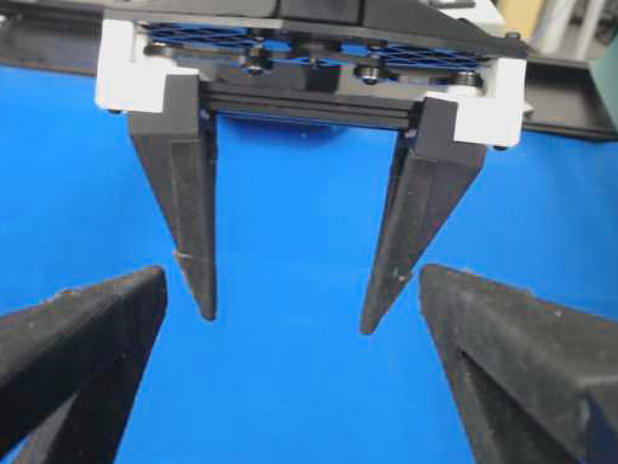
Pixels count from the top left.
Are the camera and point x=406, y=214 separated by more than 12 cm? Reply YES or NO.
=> YES
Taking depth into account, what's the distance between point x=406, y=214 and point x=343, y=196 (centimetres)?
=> 43.8 cm
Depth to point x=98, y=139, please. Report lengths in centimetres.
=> 69.8 cm
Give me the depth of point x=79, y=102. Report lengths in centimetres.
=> 73.6 cm
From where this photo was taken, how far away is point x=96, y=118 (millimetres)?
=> 722 mm
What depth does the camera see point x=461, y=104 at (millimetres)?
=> 242 mm
